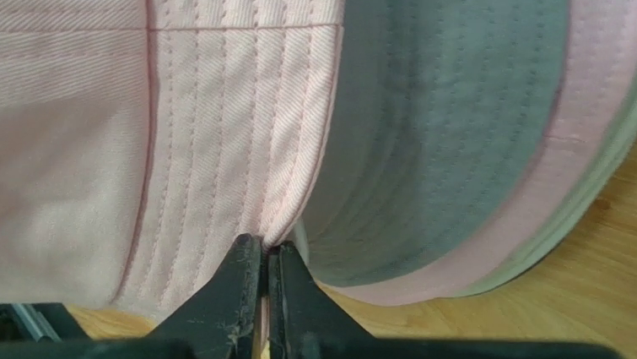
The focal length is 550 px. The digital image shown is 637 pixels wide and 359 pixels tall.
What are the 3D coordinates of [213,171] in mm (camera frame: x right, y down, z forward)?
(-27, -2, 136)

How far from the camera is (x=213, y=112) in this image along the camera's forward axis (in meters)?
0.131

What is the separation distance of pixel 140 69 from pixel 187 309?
6.2 centimetres

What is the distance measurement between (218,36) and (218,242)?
0.053 meters

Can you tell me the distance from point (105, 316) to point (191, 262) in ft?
1.296

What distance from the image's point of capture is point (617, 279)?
276mm

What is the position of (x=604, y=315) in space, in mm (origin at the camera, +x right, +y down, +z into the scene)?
(137, 66, 273)

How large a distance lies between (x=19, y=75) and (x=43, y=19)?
0.046ft

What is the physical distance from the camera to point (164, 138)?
13.3cm

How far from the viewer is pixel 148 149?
134mm

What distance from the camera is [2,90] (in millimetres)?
118

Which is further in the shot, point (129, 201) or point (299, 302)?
point (129, 201)

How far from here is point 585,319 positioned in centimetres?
27.6

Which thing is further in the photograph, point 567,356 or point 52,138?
point 52,138

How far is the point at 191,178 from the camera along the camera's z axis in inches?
5.38

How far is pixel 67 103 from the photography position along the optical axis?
0.406ft

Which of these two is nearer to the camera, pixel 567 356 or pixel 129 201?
pixel 567 356
